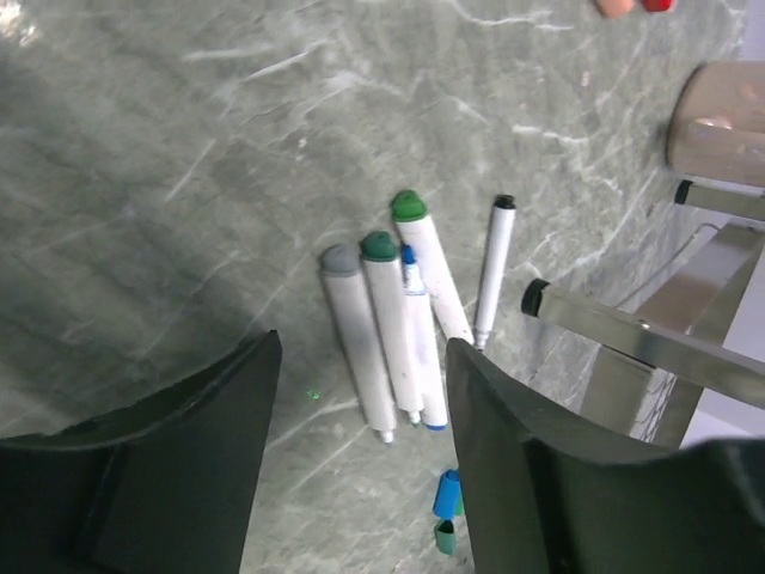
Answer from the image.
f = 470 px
- the blue cap seen at [408, 251] distance from lens (mm): 182
- the white pen seen at [503, 214] vs the green cap seen at [410, 208] closest: green cap
- the green cap seen at [410, 208] width (mm): 12
